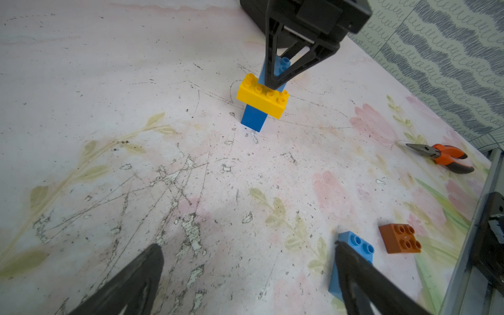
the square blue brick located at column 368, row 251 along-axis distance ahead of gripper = 6.7 cm
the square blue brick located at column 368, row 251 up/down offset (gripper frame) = down by 9.2 cm
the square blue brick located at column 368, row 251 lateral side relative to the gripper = right
